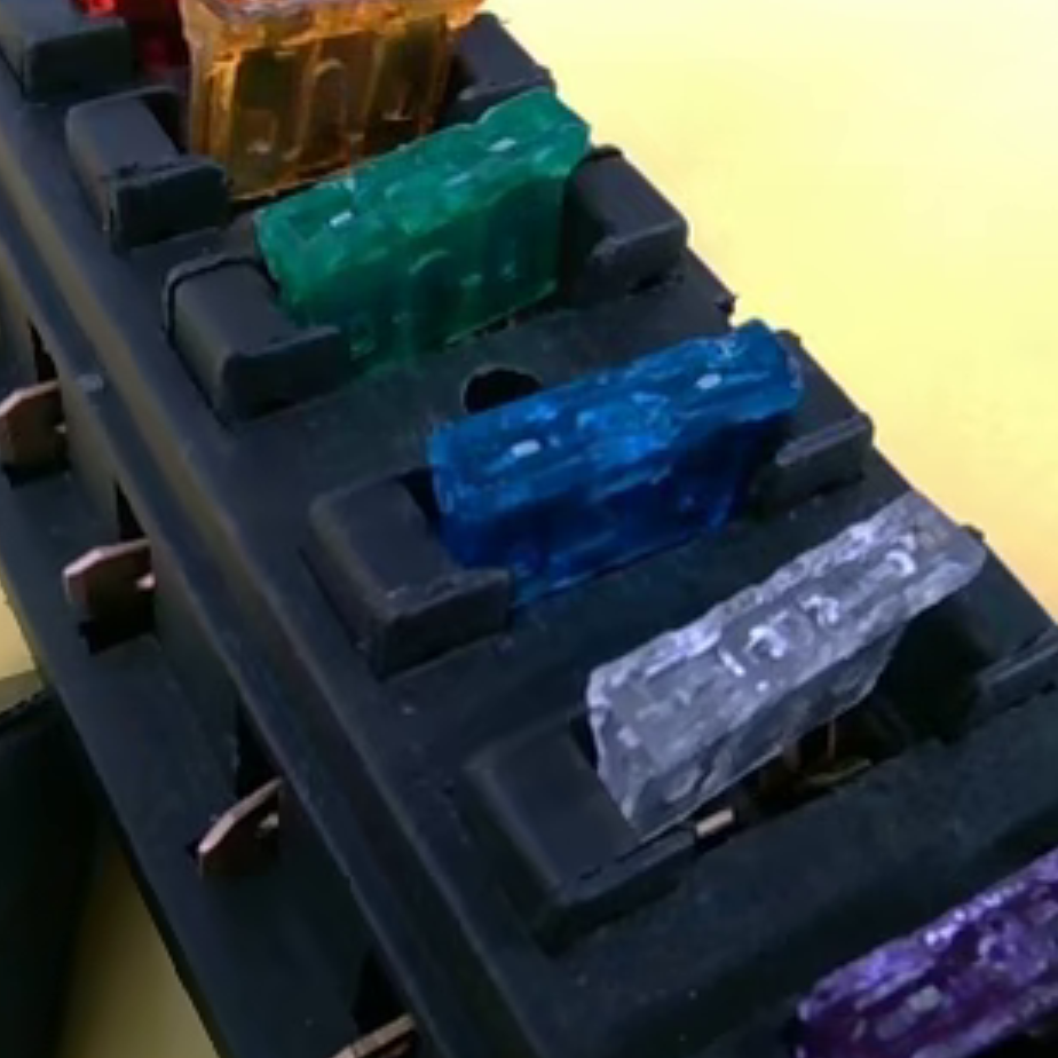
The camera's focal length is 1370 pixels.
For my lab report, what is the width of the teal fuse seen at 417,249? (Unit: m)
0.013 m
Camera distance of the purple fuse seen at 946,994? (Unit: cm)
6.0 cm
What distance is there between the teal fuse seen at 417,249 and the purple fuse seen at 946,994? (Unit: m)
0.053 m
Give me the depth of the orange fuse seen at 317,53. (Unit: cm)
9.6 cm
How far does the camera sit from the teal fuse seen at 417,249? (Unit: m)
0.085 m
